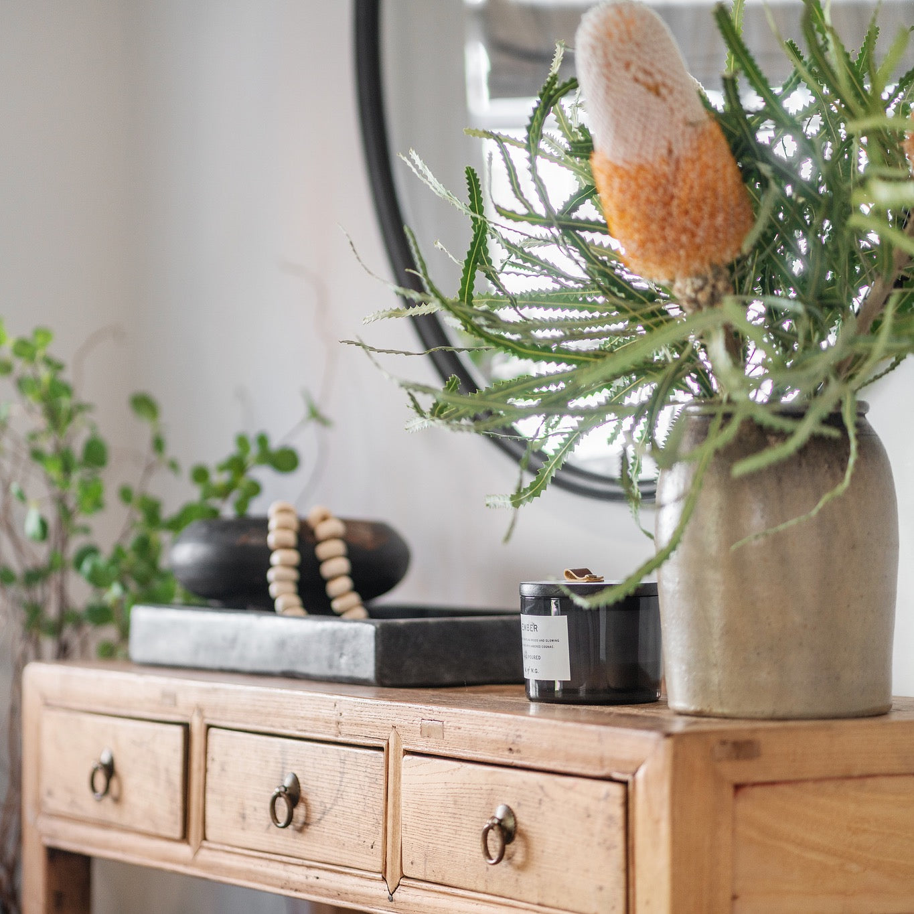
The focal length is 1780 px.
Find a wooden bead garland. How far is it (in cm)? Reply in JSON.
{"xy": [323, 554], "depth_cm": 166.4}
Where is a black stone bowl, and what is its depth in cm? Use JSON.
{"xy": [246, 561], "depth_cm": 165.9}
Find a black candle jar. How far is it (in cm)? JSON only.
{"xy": [590, 645], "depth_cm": 130.6}
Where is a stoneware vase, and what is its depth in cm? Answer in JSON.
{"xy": [780, 580], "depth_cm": 118.4}
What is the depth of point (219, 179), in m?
2.218
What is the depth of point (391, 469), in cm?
197.1
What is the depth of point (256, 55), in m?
2.155
